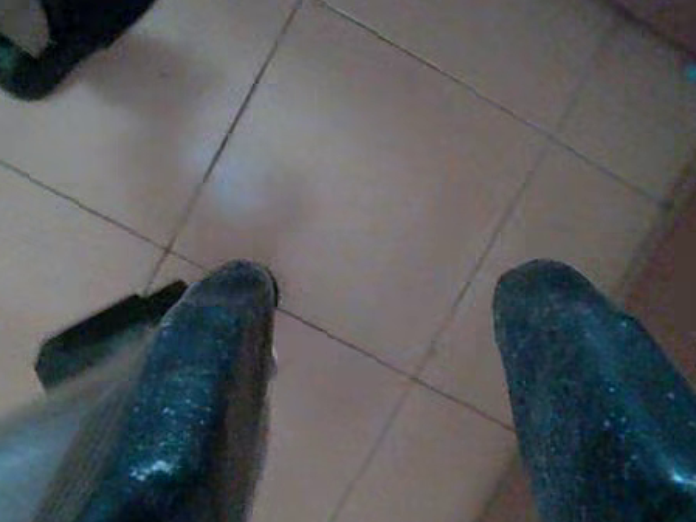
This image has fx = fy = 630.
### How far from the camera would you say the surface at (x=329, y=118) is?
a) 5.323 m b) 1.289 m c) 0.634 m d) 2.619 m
c)

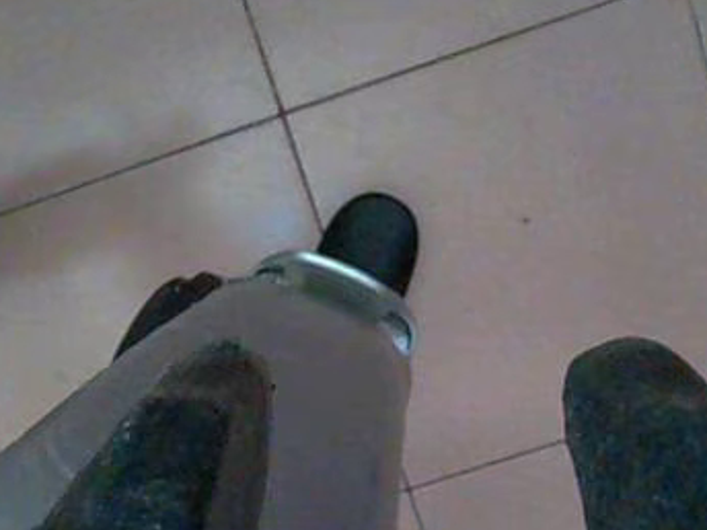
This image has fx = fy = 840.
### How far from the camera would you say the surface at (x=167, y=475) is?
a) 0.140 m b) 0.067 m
b)

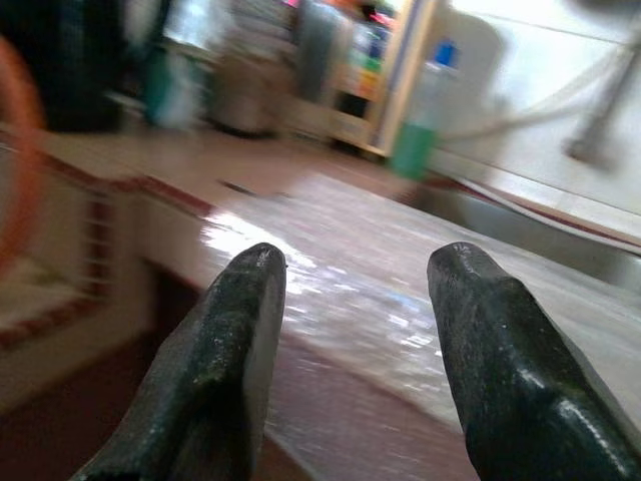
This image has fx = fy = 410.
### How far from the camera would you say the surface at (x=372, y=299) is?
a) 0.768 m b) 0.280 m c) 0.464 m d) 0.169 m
b)

